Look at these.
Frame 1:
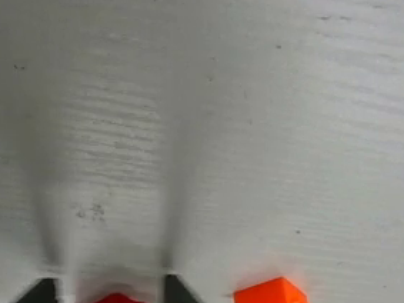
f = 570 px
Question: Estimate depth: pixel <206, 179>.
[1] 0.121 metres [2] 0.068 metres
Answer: 1

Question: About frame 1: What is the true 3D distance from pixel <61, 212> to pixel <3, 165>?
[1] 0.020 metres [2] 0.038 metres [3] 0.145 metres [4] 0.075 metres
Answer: 1

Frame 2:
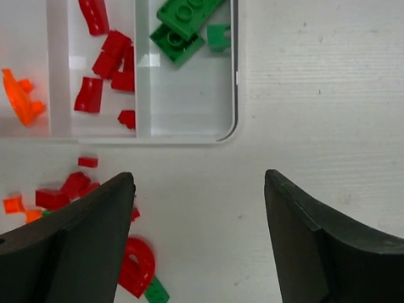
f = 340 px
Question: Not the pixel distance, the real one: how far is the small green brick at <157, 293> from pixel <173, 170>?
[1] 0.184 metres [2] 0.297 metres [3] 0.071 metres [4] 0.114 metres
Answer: 4

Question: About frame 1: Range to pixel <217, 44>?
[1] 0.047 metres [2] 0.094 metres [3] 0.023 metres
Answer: 2

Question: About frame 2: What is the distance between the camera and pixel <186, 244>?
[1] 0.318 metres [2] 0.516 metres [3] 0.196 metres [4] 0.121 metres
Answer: 1

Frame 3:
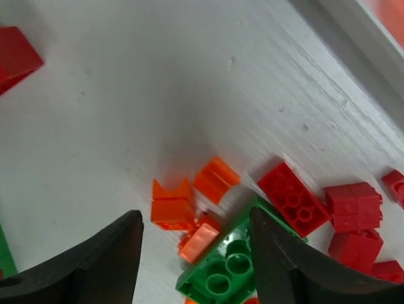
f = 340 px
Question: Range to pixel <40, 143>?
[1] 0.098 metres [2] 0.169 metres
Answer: 2

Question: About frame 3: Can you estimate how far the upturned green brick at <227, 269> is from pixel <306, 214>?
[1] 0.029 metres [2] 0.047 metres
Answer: 2

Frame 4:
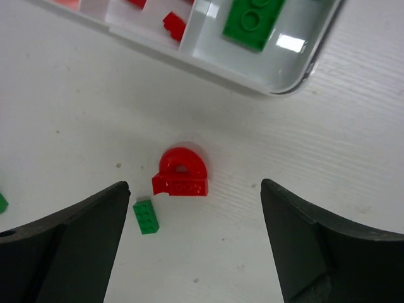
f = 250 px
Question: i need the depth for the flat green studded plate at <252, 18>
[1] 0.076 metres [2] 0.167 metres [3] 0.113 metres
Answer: 2

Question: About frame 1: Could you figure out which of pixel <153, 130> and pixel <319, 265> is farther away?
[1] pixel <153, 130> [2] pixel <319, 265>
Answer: 2

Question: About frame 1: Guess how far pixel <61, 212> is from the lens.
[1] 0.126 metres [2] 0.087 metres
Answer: 1

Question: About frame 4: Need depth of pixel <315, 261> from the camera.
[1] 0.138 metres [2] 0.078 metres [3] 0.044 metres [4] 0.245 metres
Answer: 2

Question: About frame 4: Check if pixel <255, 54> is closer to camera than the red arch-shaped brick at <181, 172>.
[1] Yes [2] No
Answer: 1

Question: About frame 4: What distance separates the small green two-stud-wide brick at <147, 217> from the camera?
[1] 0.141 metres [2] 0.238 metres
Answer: 2

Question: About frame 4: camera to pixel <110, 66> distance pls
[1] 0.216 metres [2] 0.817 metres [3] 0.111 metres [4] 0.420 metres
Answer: 1

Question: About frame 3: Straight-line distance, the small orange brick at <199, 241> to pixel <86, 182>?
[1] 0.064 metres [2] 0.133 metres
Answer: 1

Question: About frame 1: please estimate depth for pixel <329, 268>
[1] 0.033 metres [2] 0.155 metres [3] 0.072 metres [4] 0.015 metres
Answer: 2

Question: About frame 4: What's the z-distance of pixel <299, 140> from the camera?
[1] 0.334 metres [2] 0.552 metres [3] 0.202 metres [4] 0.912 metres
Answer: 3

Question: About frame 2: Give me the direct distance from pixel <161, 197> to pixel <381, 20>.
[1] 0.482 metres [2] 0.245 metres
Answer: 2

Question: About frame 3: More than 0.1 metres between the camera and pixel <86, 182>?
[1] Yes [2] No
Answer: 1

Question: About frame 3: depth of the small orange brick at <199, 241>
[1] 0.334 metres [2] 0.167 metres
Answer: 2

